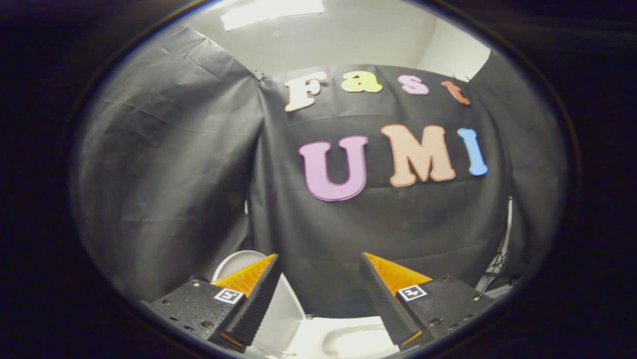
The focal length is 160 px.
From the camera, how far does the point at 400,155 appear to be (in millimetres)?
571

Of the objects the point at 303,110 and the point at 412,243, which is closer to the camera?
the point at 412,243

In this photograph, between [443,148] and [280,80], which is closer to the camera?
[443,148]

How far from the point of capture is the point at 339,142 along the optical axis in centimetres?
64.3

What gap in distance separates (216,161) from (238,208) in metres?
0.236

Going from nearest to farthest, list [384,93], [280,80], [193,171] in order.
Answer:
[193,171]
[384,93]
[280,80]

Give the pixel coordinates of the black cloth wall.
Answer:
(164,174)

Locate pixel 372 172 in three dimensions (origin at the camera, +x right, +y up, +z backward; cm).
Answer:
(20.2, 3.0, -58.4)

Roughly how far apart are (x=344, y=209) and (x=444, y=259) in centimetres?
52.3

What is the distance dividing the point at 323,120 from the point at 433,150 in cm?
50.8

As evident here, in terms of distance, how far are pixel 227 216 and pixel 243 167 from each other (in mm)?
253

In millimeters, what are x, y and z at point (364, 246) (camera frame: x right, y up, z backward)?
(166, -278, -518)

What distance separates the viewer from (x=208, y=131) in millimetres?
513

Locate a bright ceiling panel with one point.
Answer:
[271,10]

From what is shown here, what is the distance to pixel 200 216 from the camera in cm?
40.8

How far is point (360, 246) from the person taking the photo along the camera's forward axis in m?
0.521

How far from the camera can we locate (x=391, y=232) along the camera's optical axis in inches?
20.20

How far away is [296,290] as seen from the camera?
19.86 inches

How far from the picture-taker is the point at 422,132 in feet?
1.872
